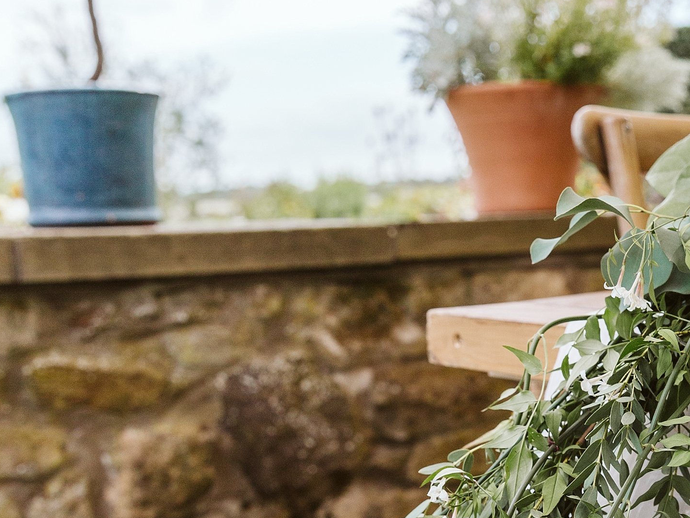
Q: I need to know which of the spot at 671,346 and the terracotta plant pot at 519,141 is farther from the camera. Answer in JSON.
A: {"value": "terracotta plant pot at 519,141"}
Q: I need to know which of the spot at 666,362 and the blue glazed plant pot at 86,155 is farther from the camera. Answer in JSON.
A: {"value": "blue glazed plant pot at 86,155"}
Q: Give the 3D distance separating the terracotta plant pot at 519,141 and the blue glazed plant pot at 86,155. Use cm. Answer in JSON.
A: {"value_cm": 67.5}
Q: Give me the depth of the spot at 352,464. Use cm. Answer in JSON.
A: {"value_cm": 247.2}
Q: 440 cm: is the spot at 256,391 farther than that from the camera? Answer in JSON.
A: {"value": false}
